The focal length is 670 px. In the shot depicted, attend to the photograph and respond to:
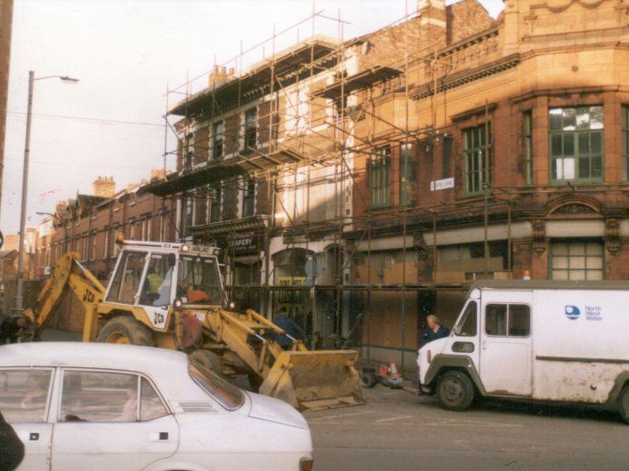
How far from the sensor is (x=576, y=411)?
1346 cm

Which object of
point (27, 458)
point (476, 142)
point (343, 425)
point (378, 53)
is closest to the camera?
point (27, 458)

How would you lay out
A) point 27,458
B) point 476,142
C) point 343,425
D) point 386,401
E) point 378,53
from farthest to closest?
1. point 378,53
2. point 476,142
3. point 386,401
4. point 343,425
5. point 27,458

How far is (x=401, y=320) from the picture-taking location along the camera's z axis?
19.2 m

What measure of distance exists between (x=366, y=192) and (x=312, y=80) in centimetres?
558

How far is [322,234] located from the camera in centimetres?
2348

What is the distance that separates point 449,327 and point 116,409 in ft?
46.7

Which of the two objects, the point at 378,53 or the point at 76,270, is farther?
the point at 378,53

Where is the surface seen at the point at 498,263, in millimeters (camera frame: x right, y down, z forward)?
(4747, 722, 17244)

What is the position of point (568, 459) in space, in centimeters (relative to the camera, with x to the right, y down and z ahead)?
(334, 295, 877)

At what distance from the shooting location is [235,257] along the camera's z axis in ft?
93.5

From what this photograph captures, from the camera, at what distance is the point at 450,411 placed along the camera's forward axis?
42.4 ft

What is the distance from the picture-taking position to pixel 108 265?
1678 inches

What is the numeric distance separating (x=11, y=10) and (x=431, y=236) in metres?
14.4

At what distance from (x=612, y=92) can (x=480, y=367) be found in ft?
26.8

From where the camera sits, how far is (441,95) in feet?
65.4

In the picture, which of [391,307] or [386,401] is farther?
[391,307]

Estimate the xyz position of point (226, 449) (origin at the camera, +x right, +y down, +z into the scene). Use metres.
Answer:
(-0.69, 1.68, 5.28)

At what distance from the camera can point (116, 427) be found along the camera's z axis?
5303mm

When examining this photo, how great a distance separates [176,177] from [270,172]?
6.33 meters

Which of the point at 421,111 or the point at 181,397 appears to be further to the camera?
the point at 421,111

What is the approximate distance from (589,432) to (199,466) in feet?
26.0

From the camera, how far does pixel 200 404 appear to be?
554 cm
